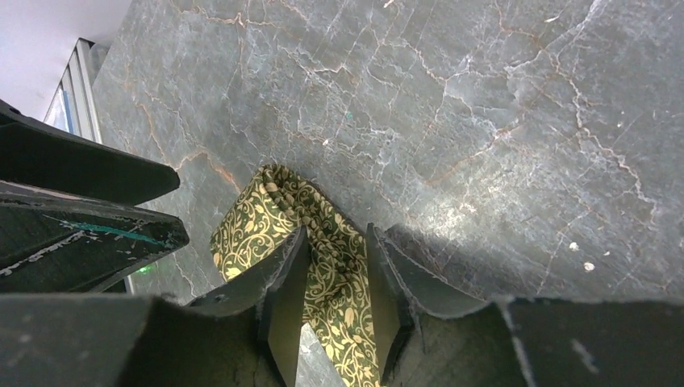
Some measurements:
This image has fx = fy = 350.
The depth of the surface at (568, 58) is 118 mm.
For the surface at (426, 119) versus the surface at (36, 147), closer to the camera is the surface at (426, 119).
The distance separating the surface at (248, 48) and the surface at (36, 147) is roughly 128 mm.
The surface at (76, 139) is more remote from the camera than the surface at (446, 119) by 40 mm.
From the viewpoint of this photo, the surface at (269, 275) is 91 mm away.
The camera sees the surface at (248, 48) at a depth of 226 mm.
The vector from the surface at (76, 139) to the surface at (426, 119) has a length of 179 mm.
